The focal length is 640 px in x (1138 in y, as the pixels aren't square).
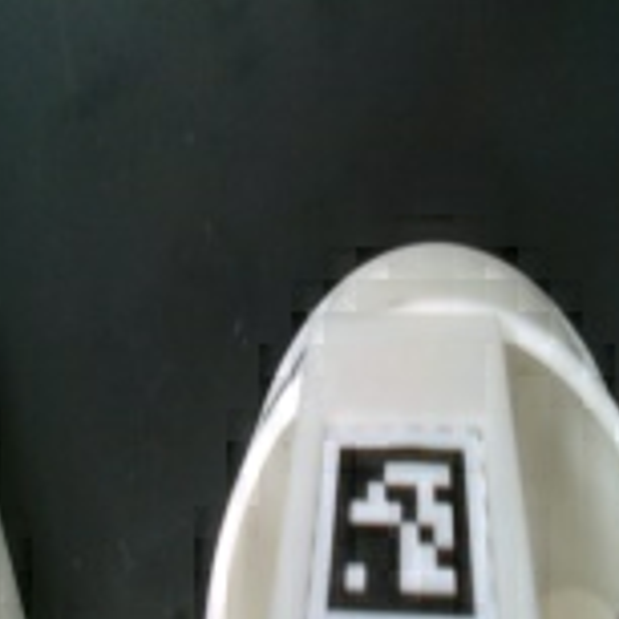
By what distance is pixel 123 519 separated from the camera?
0.563ft

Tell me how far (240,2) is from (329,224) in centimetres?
3.5

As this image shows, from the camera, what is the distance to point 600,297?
0.473 ft

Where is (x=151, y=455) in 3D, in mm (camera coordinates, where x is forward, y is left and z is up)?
(168, 40, -21)

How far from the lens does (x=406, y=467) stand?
8.9 centimetres

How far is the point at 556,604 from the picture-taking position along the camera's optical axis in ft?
0.477

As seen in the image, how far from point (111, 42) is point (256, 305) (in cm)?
4.8

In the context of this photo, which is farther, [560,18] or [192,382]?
[192,382]

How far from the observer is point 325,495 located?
84 mm

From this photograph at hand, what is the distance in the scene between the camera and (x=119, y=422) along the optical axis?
16.8cm

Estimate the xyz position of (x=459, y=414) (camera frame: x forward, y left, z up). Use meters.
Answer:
(0.092, -0.022, -0.009)

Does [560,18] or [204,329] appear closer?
[560,18]

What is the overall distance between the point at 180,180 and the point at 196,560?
5.6 centimetres

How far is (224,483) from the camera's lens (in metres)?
0.166

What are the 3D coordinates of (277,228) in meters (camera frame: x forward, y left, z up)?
(0.154, 0.008, 0.011)

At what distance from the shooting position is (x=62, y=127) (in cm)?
15.9

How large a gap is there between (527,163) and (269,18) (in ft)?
0.203

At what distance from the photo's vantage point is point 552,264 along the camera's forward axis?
145 millimetres

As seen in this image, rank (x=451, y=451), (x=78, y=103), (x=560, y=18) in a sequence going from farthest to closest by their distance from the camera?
1. (x=78, y=103)
2. (x=560, y=18)
3. (x=451, y=451)

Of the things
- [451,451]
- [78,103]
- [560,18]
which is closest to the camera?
[451,451]

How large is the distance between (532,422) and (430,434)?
0.057 m

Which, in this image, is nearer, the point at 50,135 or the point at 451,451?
the point at 451,451

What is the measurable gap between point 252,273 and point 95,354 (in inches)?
1.68
